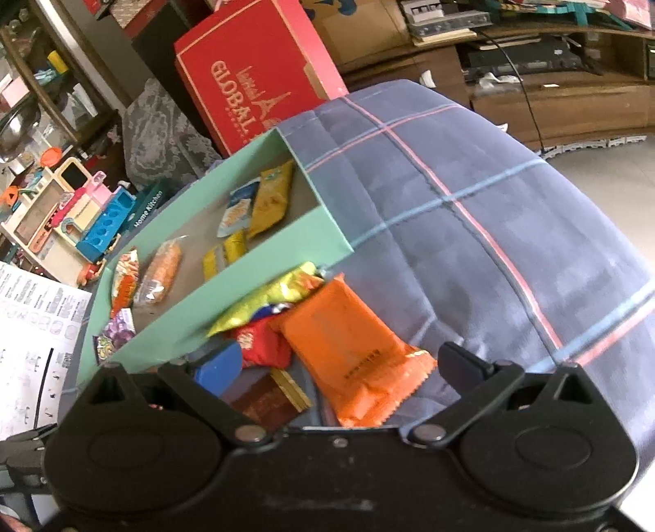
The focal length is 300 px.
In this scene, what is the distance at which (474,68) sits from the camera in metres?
0.645

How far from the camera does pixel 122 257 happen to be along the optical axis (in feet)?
1.301

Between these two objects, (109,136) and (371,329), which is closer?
(371,329)

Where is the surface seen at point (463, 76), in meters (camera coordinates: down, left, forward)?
(-0.486, -0.312, 0.602)

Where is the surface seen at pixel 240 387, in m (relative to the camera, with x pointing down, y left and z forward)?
(0.096, 0.080, 0.227)

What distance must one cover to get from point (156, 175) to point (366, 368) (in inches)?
49.03

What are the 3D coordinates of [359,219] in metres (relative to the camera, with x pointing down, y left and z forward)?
(-0.048, -0.019, 0.283)

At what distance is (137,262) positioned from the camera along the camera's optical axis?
16.28 inches

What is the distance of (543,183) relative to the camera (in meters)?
0.223

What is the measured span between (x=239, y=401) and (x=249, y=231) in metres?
0.196

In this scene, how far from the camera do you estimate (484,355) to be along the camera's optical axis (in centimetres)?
16.5

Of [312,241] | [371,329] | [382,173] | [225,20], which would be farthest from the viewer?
[225,20]

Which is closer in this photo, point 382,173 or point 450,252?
point 450,252

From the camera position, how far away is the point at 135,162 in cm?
103.3

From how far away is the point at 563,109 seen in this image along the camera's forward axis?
58.7cm

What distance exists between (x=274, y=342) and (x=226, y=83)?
2.102 feet

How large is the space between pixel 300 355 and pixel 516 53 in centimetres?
91.8

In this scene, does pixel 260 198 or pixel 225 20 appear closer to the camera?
pixel 260 198

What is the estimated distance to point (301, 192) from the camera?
0.349m

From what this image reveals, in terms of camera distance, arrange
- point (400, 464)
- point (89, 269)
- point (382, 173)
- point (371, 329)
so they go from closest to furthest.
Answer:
1. point (400, 464)
2. point (371, 329)
3. point (382, 173)
4. point (89, 269)

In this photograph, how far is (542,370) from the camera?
14.3 centimetres

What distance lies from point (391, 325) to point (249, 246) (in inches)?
7.80

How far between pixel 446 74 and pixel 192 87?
626mm
